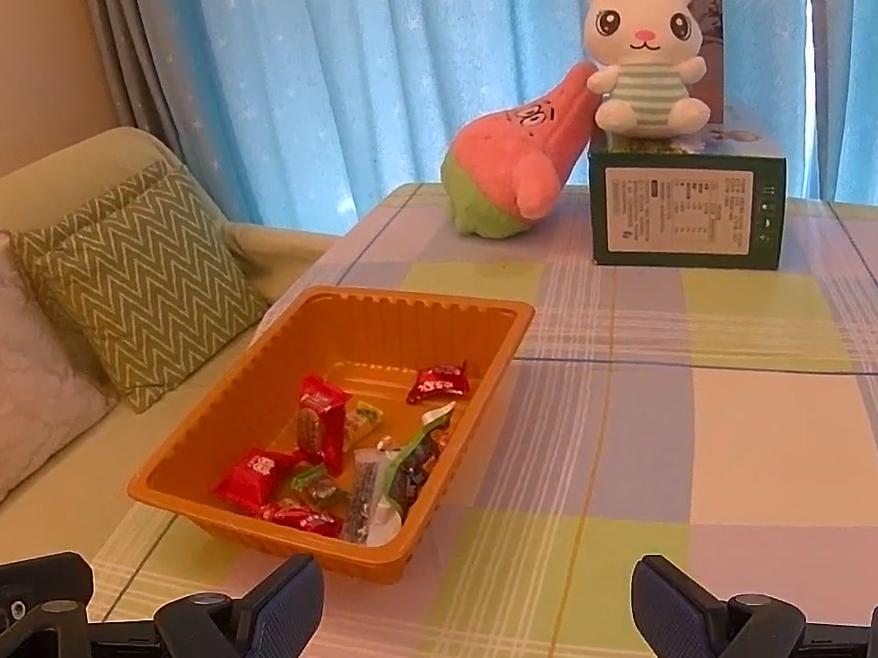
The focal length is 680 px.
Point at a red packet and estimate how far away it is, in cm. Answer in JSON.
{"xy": [322, 403], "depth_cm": 48.9}
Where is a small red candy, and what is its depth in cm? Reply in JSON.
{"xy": [446, 379], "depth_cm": 55.6}
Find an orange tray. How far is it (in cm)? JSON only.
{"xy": [367, 342], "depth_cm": 59.5}
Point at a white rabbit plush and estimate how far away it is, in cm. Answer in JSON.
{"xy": [646, 39], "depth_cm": 58.4}
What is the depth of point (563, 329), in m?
0.62
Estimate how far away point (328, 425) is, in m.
0.49
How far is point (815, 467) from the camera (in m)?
0.45
